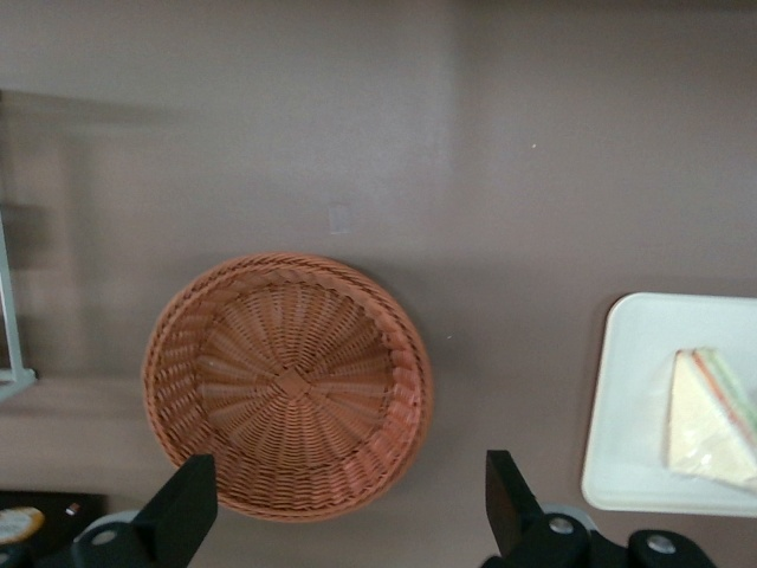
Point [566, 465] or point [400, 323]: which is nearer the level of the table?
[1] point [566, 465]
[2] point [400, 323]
1
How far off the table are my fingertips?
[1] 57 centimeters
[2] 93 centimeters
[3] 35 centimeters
3
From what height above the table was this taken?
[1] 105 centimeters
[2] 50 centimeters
2
